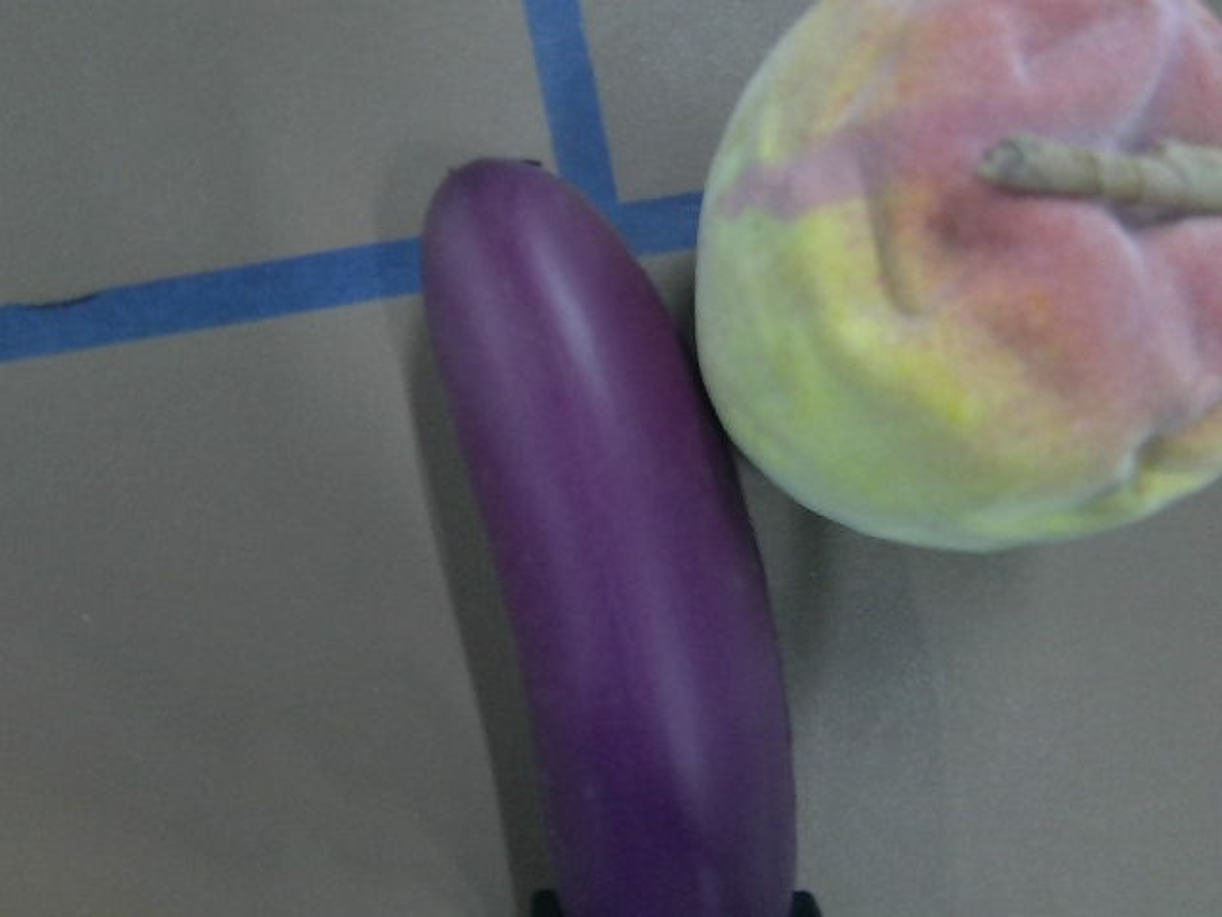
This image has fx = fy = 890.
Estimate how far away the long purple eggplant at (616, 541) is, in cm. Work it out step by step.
True span ≈ 3.9 cm
Edges: (498, 569), (745, 512)
Span in pixels = sqrt((745 - 498)^2 + (569 - 512)^2) = 253 px
Depth = focal length * true span / span in pixels = 890 * 3.9 / 253 = 13.7 cm
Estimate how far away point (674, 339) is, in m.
0.13
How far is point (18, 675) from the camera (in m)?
0.16
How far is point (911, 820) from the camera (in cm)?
16.5
